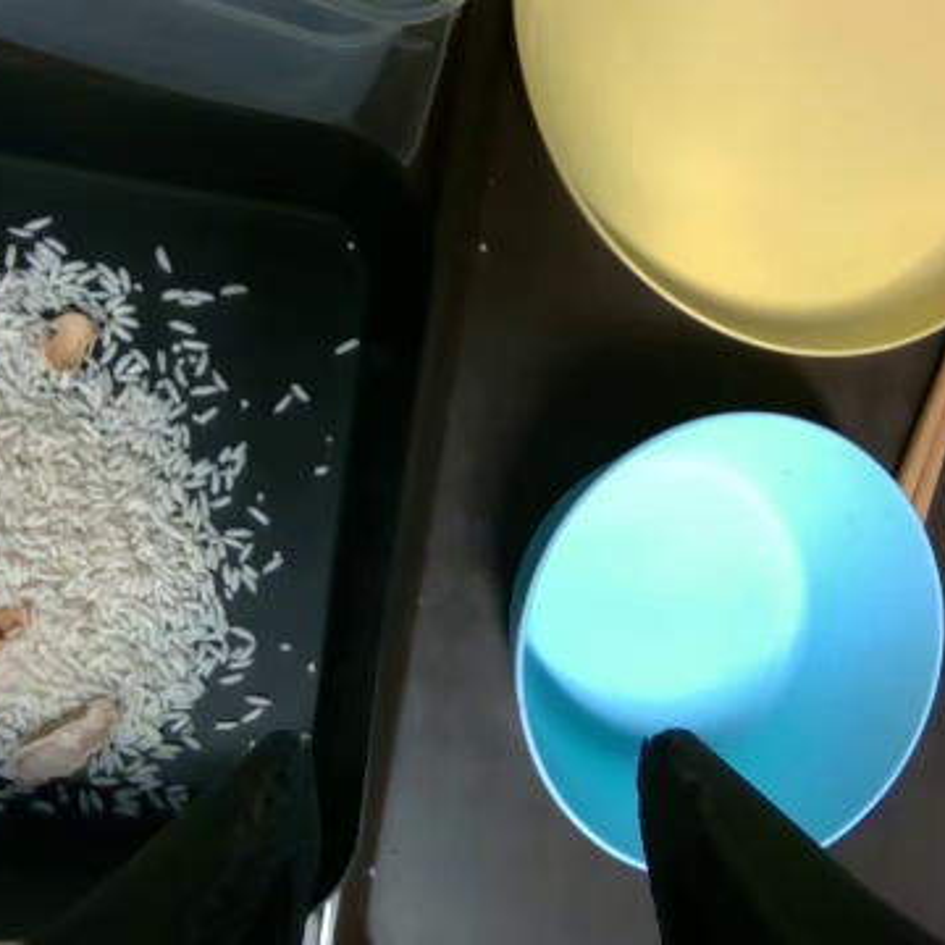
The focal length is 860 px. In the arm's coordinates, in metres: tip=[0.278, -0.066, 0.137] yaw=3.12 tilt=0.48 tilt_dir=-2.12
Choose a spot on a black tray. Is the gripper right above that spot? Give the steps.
Black tray: at (274, 206)
Where the gripper would land: (333, 574)
Error right in the image ≈ -0.017 m
Error up in the image ≈ 0.099 m
Image right, in the arm's axes = (cos(yaw), sin(yaw)) = (cos(3.12), sin(3.12)) = (-1.000, 0.022)
Image up, in the arm's axes = (-sin(yaw), cos(yaw)) = (-0.022, -1.000)
Move = error right × image right + error up × image up = -0.017 × (-1.000, 0.022) + 0.099 × (-0.022, -1.000) = (0.015, -0.099) m
Goal = tip + move = (0.278, -0.066) + (0.015, -0.099) = (0.293, -0.165) m
Distance to move = √(0.015² + (-0.099)²) = 0.100 m
Lined up (within 0.02 m)? 0.100 ≥ 0.02, so no
